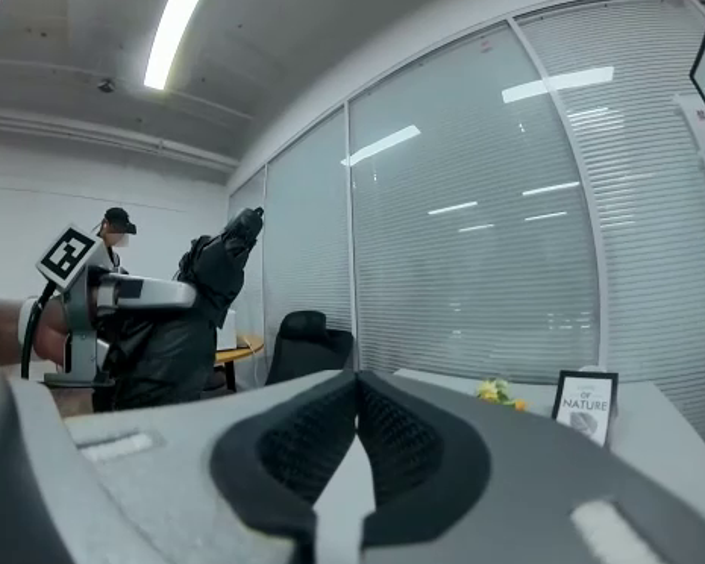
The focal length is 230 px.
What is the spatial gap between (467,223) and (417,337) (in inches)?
21.64

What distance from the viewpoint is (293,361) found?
1.290 meters

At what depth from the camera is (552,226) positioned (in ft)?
2.101

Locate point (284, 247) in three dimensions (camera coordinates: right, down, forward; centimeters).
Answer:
(-54.3, -26.6, 176.4)

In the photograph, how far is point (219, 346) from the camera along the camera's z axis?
1.359m

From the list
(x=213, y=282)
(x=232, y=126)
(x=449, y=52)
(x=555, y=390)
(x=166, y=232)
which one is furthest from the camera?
(x=232, y=126)

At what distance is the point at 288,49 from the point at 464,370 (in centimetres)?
317.6

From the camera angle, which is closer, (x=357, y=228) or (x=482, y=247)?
(x=482, y=247)

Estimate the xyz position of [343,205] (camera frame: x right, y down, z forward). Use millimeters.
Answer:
(-56, -460, 1324)

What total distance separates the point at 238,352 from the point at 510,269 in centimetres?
157.4

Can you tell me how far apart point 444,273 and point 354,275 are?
1.674ft

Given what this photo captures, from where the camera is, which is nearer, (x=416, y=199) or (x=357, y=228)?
(x=416, y=199)

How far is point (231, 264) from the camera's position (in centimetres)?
24.0

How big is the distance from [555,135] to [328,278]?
134.4cm

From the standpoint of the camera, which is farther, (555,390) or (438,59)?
(438,59)

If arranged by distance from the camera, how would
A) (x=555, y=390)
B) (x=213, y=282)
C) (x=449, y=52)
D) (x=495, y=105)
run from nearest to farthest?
(x=213, y=282)
(x=555, y=390)
(x=495, y=105)
(x=449, y=52)

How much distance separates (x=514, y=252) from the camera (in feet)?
2.430

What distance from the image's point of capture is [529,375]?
70.4 cm

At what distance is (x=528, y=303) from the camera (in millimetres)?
713

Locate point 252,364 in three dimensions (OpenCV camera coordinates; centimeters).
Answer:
(-102.1, 85.8, 221.4)

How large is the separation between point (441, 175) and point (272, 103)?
229.3 cm

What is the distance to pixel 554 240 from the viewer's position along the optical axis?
0.641m

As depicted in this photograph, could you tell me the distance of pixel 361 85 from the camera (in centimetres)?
119.6
